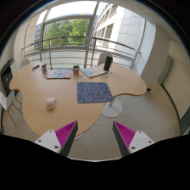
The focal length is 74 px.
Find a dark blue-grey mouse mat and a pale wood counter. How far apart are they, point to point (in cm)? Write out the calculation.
Dark blue-grey mouse mat: at (93, 91), depth: about 64.7 cm
Pale wood counter: at (51, 119), depth: about 40.8 cm
Gap in the image plane: about 33.3 cm
Depth gap = 64.7 - 40.8 = 23.9 cm
Straight-line distance = sqrt(gap in the image plane^2 + depth gap^2) = sqrt(33.3^2 + 23.9^2) = 41.0 cm
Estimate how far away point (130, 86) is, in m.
0.83
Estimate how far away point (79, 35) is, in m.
1.46
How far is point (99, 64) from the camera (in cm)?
159.7
